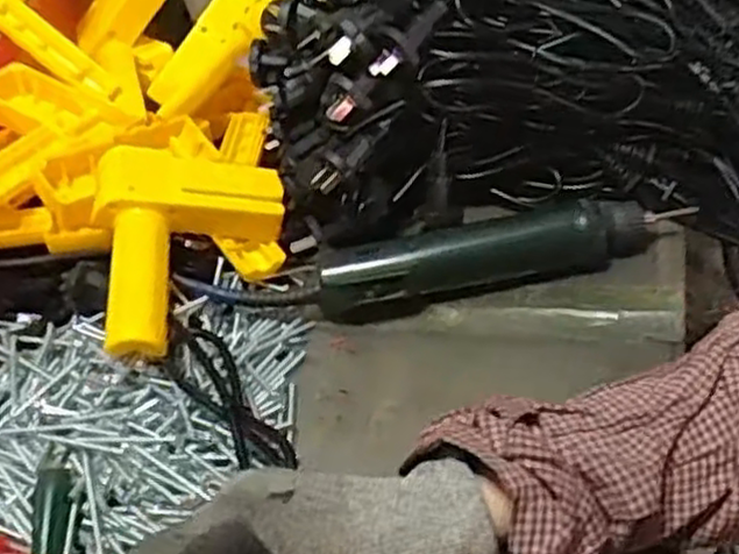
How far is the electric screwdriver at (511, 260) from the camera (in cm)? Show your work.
Edge pixels: (318, 279), (661, 217)
True size across the line of sight ~ 22.6 cm
Size in the image = sqrt((661 - 318)**2 + (279 - 217)**2) = 349 px
Focal length ~ 810 px
Depth = focal length * true size / size in the image = 810 * 22.6 / 349 = 52.5 cm
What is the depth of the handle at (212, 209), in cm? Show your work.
Edge pixels: (157, 149), (157, 360)
True size across the line of sight ~ 12.9 cm
Size in the image = 360 - 149 = 211 px
Depth = focal length * true size / size in the image = 810 * 12.9 / 211 = 49.5 cm
